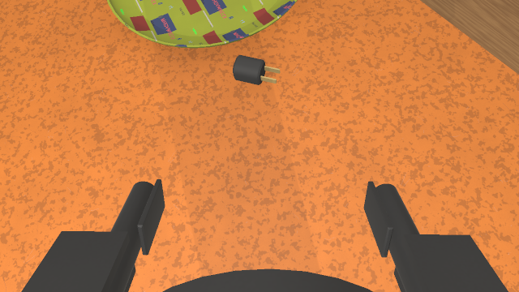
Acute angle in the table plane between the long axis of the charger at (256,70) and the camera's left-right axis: 18 degrees
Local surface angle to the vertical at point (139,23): 65 degrees
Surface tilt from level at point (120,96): 0 degrees
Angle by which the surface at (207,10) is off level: 0 degrees
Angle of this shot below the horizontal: 65 degrees
